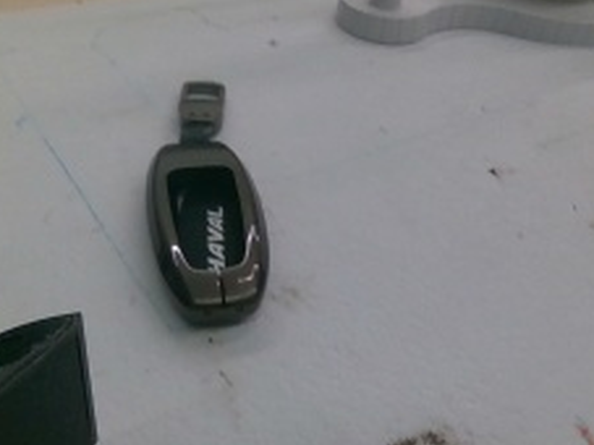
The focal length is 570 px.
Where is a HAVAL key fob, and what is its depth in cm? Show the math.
Location: (208, 229)
Opposite edges: (151, 217), (255, 191)
Apparent span = √((255 − 151)² + (217 − 191)²) = 107 px
Actual span ≈ 3.9 cm
Distance = focal length × actual span / apparent span = 570 × 3.9 / 107 = 20.8 cm
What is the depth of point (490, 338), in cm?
19.4
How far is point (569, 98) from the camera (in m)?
0.33
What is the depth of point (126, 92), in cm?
28.0
